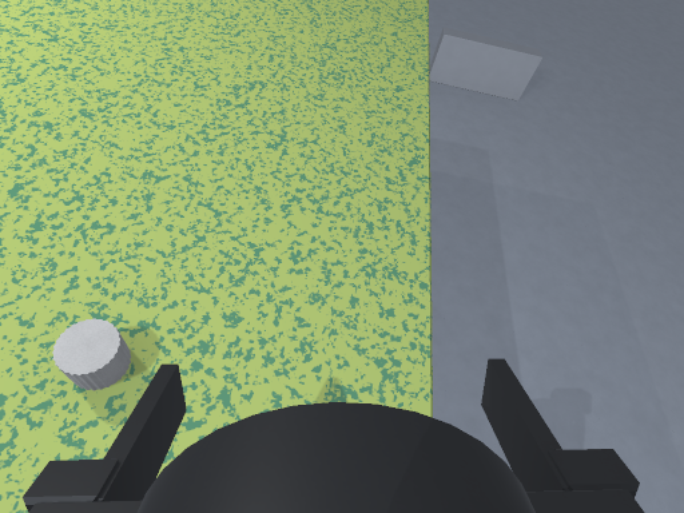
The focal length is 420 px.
How much distance separates the camera from the cap near [92, 354]? -> 19.7 centimeters
Determine the additional camera distance of point [410, 191] over point [144, 353]. -> 10.8 centimeters
Depth reading at point [262, 67]? -> 39.8 centimeters
What's the distance from my viewpoint to point [233, 267]? -> 26.3 centimeters
Please verify whether the lens is less than 200 centimeters from point [655, 470]. Yes or no? -> Yes
Distance between the cap near [92, 354] and point [108, 198] please -> 12.4 centimeters
please estimate depth for point [158, 251] -> 26.1 centimeters
What's the depth to point [108, 198]? -> 27.9 centimeters
